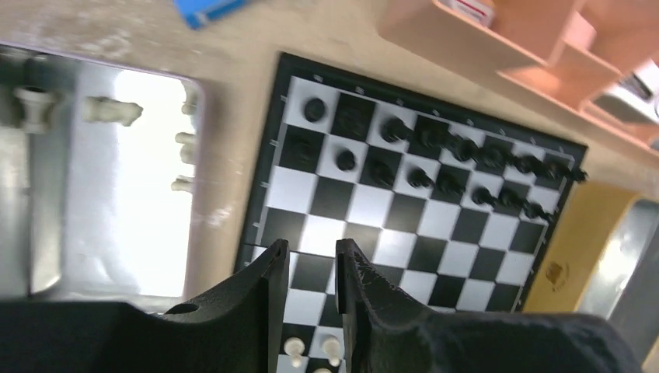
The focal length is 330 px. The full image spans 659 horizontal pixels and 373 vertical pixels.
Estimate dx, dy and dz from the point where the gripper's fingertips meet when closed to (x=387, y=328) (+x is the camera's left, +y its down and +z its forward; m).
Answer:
(-0.015, -0.007, -0.105)

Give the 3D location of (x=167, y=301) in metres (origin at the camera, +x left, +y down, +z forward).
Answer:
(0.135, 0.090, 0.268)

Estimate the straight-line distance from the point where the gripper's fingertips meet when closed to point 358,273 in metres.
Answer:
0.050

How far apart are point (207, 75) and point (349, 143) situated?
11.2 cm

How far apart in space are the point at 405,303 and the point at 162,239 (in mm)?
232

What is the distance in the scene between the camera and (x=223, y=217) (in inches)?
10.25

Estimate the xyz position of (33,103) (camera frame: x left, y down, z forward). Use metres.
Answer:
(0.186, -0.053, 0.204)

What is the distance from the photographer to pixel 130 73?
0.725ft

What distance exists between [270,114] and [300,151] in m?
0.033

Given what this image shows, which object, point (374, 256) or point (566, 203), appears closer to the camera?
point (374, 256)

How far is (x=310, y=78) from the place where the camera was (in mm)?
233

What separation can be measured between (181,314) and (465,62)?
0.787 feet

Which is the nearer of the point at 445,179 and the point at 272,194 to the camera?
the point at 272,194

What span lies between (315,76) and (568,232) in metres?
0.277

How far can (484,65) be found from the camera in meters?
0.229

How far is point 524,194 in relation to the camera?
292 mm

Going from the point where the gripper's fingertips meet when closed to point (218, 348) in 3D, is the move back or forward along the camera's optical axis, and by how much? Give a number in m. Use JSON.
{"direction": "back", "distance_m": 0.096}

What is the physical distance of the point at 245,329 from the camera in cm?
6.9

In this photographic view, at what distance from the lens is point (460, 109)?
0.261 metres

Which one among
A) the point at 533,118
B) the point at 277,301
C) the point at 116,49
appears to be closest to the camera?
the point at 277,301

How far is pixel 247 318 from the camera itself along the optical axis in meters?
0.070

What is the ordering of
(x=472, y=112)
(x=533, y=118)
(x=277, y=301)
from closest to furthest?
1. (x=277, y=301)
2. (x=472, y=112)
3. (x=533, y=118)

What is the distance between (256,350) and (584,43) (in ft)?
0.945

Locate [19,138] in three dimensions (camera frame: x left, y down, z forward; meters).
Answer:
(0.208, -0.034, 0.219)

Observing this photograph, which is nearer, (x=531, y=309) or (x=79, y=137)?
(x=79, y=137)

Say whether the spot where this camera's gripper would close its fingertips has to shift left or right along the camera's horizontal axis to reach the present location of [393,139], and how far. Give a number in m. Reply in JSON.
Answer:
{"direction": "right", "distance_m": 0.052}

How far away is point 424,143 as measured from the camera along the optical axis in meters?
0.256
